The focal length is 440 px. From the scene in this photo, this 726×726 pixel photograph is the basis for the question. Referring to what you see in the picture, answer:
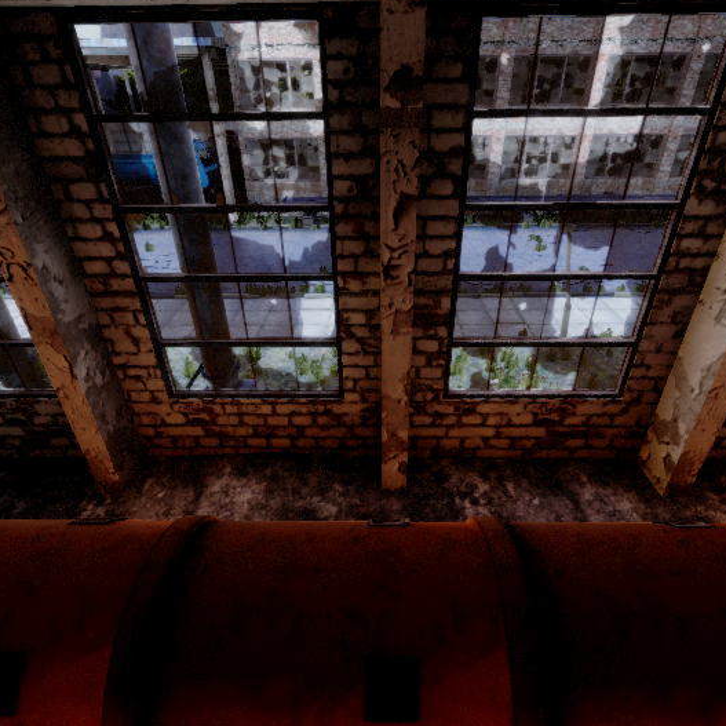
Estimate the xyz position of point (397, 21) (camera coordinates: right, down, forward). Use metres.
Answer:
(0.30, -3.02, 3.76)

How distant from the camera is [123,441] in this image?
7.34 m

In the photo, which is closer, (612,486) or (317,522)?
(317,522)

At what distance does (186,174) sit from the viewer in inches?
255

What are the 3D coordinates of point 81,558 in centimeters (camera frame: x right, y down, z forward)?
(-249, 172, 404)

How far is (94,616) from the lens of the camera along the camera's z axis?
12.0 ft

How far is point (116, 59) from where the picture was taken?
2442 centimetres

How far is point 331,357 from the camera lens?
11790 millimetres

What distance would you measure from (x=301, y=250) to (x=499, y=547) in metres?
17.5

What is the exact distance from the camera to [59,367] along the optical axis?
6.12 m

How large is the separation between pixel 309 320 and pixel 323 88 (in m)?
9.02

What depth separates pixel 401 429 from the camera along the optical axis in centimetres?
652

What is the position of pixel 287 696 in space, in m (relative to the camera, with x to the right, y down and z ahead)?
(-0.56, 2.47, 3.41)

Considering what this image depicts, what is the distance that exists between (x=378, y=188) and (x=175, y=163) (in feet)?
10.2

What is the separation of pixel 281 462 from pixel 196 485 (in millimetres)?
1399

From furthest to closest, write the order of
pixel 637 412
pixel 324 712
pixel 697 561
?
pixel 637 412 > pixel 697 561 > pixel 324 712

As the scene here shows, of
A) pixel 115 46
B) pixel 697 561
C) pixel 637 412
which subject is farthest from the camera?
pixel 115 46

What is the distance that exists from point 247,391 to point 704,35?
2664 cm

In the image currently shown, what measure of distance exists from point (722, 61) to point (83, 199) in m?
7.79

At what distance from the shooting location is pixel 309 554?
158 inches

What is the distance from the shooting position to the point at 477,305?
566 inches

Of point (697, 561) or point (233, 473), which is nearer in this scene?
point (697, 561)

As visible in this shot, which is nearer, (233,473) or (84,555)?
(84,555)
